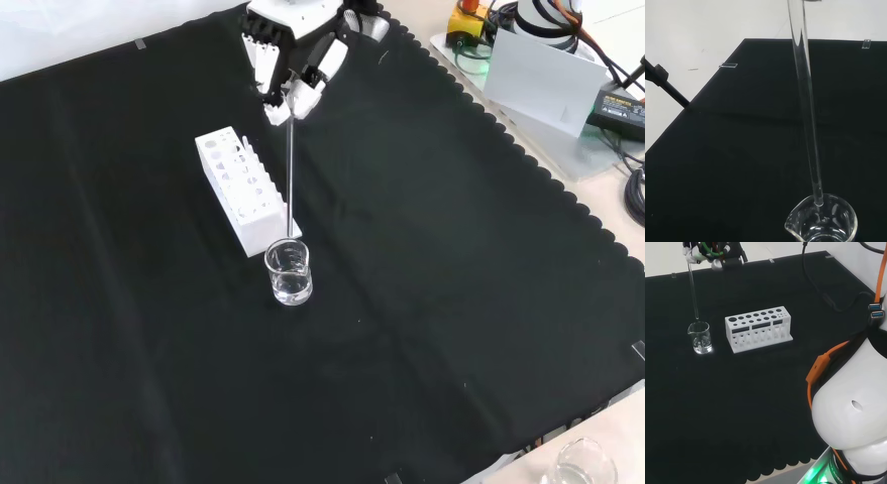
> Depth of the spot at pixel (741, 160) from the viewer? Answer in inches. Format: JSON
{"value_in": 21.0}
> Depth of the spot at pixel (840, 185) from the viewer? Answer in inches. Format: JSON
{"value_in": 18.1}
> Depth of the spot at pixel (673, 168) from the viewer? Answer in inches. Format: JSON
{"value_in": 21.5}
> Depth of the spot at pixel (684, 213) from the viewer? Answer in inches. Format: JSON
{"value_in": 18.5}
